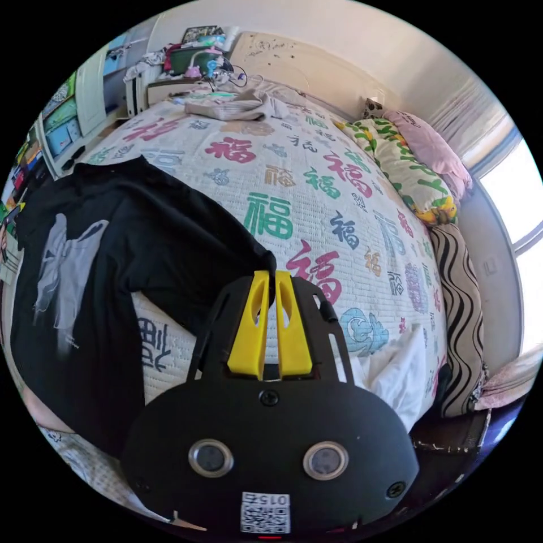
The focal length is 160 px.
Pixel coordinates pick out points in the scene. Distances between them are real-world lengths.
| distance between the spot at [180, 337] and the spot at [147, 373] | 2.9 inches. |
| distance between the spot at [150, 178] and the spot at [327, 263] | 14.4 inches. |
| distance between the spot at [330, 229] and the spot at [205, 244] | 9.3 inches. |
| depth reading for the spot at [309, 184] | 12.7 inches. |
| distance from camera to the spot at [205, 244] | 8.1 inches. |
